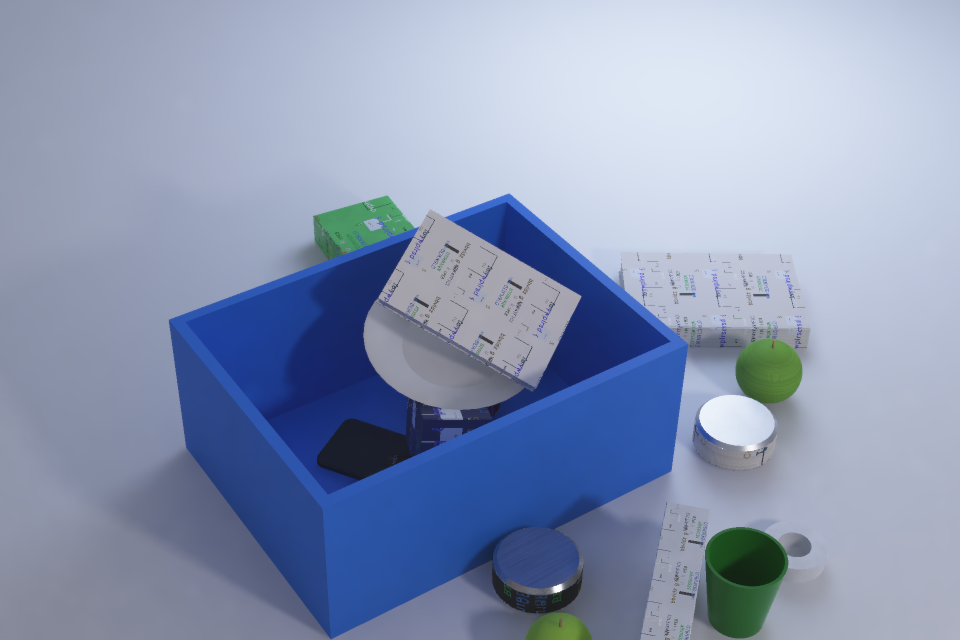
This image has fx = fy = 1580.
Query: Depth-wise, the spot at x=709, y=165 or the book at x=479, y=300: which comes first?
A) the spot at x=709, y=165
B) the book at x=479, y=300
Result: B) the book at x=479, y=300
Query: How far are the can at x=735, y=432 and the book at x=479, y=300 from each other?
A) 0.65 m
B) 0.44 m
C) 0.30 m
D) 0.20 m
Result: C) 0.30 m
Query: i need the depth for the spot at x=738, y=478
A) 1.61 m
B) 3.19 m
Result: A) 1.61 m
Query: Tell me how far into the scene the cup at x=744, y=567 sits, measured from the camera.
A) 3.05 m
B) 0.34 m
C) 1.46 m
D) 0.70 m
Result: C) 1.46 m
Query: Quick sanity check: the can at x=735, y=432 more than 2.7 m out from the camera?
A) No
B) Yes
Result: A) No
